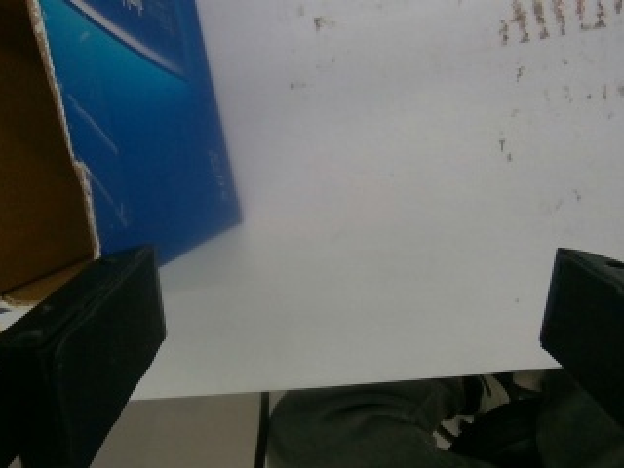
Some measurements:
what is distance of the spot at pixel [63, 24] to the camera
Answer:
143 millimetres
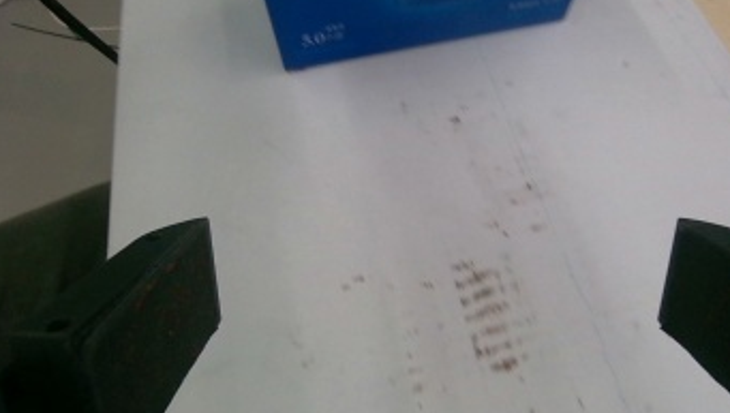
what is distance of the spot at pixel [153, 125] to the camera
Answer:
370 millimetres
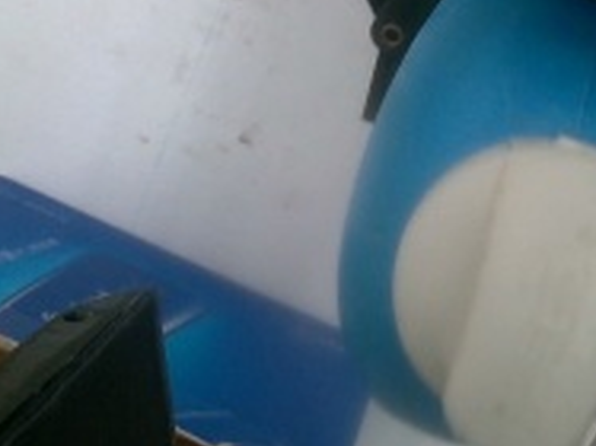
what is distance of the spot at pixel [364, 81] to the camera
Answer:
380 millimetres
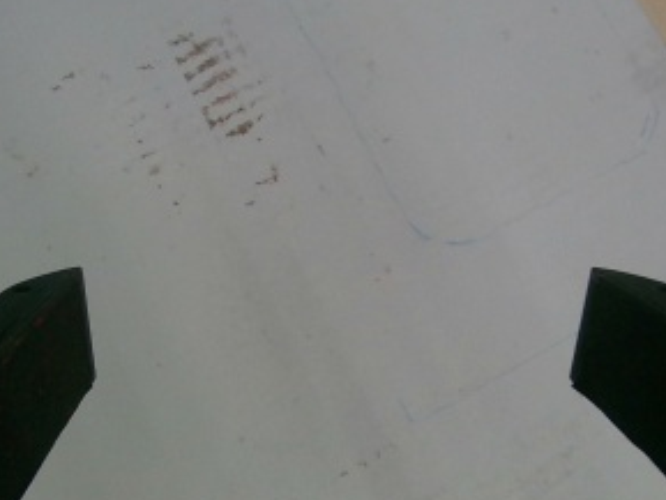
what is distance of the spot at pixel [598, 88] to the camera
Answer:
327 millimetres
